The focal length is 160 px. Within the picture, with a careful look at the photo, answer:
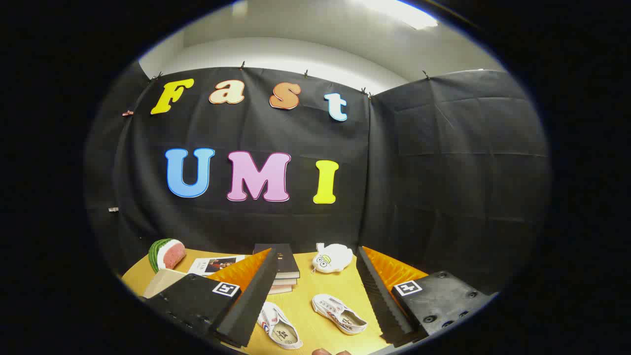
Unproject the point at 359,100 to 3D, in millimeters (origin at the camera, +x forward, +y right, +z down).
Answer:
(1190, 342, -818)

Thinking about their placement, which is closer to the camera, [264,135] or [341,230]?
[264,135]

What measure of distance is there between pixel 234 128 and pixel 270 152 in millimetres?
278

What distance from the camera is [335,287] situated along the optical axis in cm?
48.6

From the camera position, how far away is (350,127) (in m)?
1.136

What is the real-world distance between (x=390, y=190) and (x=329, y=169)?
458 mm

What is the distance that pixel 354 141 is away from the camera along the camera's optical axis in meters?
1.147

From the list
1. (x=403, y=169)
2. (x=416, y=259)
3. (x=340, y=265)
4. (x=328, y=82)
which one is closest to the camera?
(x=340, y=265)

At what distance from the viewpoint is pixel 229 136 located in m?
0.793

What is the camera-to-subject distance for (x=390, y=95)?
1006 millimetres

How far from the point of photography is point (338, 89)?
1106 millimetres

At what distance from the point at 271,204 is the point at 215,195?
1.088ft

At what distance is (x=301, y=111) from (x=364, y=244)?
1.188 metres

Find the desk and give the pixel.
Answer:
(305,308)

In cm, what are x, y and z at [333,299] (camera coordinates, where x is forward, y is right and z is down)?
(35.9, 4.2, 39.2)

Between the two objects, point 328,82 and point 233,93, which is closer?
point 233,93

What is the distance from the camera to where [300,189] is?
973 mm

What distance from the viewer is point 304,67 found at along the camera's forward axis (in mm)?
1030
